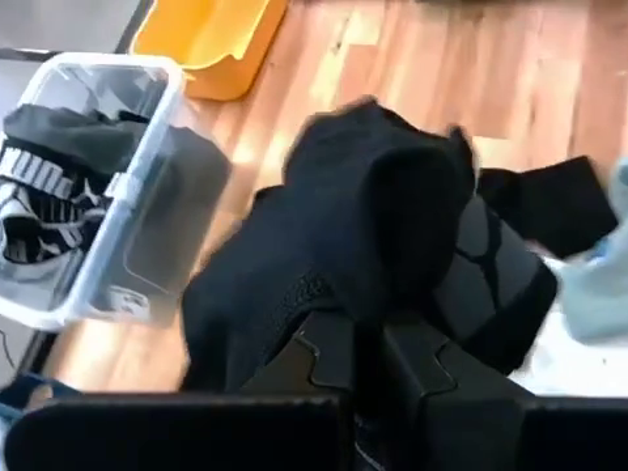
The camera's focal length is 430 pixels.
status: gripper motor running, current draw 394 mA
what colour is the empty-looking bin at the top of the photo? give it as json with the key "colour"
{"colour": "orange-yellow"}
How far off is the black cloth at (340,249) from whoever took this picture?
9.4cm.
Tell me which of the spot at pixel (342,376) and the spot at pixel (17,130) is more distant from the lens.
The spot at pixel (17,130).
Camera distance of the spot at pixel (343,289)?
9.2cm.
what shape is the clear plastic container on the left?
it's a rectangular box with rounded corners.
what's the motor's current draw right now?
394 mA
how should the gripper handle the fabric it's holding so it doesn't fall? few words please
keep a firm, steady grip
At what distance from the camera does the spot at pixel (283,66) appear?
55.2cm.
